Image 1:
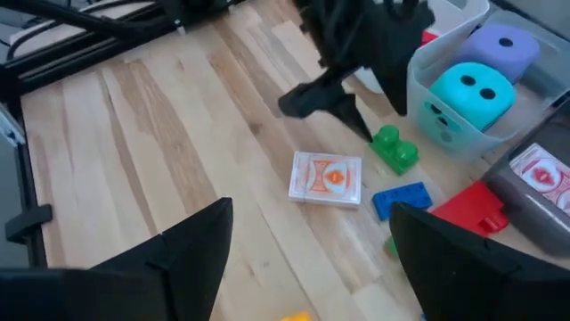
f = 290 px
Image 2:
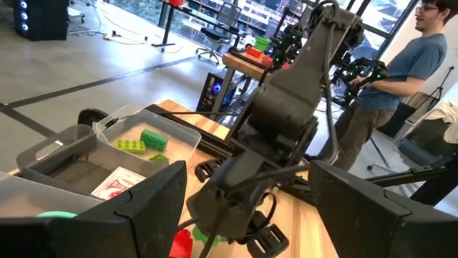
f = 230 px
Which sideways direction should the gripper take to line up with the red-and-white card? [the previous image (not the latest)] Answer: right
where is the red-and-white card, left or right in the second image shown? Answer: left
